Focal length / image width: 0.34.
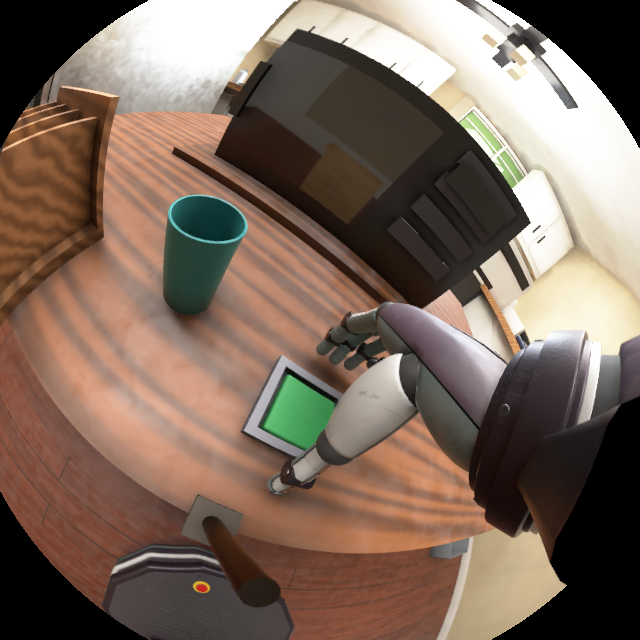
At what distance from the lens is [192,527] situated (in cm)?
8.1

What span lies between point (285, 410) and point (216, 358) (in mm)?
74

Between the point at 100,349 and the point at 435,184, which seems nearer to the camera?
the point at 100,349

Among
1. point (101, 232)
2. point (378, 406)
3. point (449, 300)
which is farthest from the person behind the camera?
point (449, 300)

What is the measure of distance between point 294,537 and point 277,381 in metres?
0.143

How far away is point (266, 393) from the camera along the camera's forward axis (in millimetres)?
170

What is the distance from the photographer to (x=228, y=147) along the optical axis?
315 mm

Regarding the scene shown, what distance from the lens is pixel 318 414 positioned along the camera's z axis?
0.187 m

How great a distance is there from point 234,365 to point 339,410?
0.121m

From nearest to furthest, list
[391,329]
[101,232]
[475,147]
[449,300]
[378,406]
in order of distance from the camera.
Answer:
[378,406]
[391,329]
[101,232]
[475,147]
[449,300]

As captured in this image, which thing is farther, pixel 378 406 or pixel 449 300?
pixel 449 300

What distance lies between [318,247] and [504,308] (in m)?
2.135

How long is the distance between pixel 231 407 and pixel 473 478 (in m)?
0.166

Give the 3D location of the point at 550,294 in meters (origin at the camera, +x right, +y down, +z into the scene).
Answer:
(3.042, -0.336, 1.714)

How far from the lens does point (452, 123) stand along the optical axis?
0.200 m

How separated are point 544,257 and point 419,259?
10.756 feet

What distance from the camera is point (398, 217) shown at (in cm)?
33.8

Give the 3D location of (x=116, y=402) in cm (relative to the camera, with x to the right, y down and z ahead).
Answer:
(-14.6, 5.9, 10.0)

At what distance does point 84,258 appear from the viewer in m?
0.119

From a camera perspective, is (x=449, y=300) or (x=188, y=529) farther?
(x=449, y=300)

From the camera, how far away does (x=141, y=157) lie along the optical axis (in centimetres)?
22.6

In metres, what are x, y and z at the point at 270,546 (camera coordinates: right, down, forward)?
(-0.201, 0.920, 0.528)

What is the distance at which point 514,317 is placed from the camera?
1408 mm
